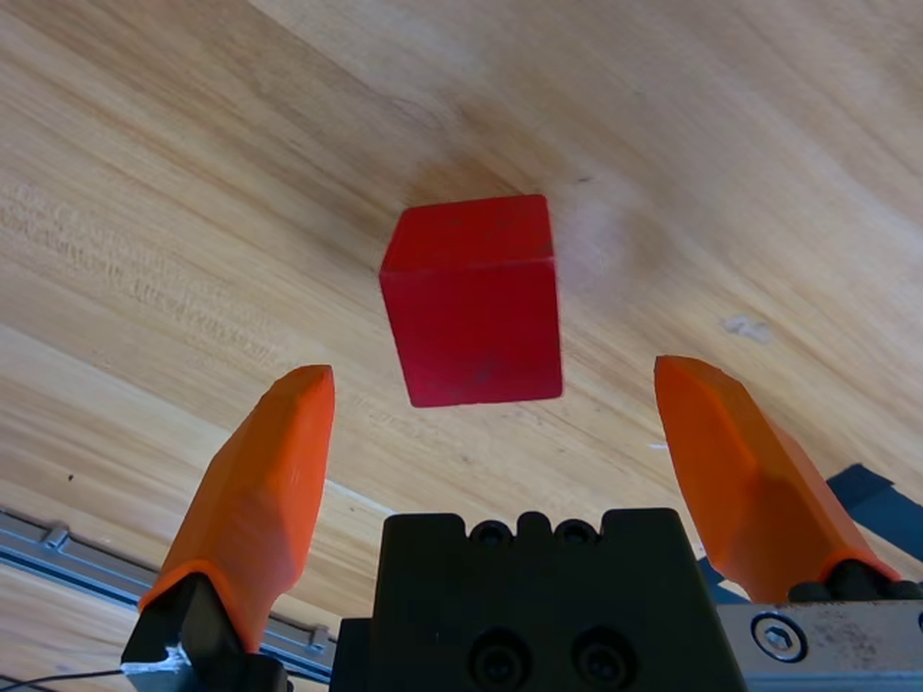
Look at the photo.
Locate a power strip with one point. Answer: I can't find the power strip in this picture.
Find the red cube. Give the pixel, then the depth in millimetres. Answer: column 475, row 302, 127 mm
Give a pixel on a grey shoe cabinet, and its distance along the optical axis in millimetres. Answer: I'd need a view that shows the grey shoe cabinet, and this one doesn't.
